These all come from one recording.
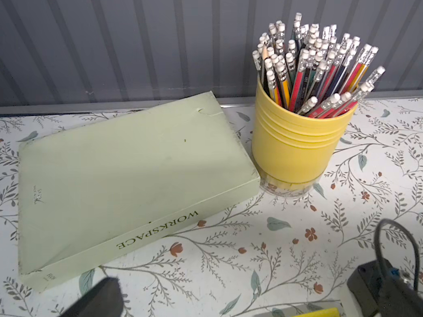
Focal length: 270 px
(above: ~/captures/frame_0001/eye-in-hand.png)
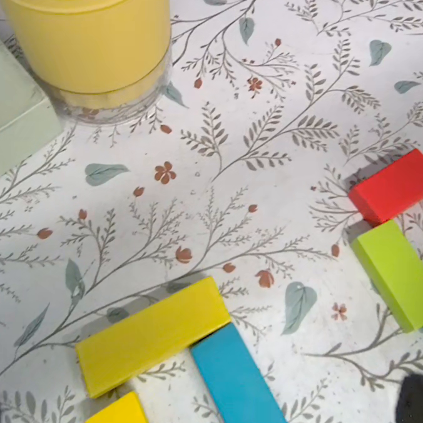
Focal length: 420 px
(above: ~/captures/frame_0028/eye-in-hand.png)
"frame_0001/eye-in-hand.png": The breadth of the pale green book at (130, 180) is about 17.9 centimetres.
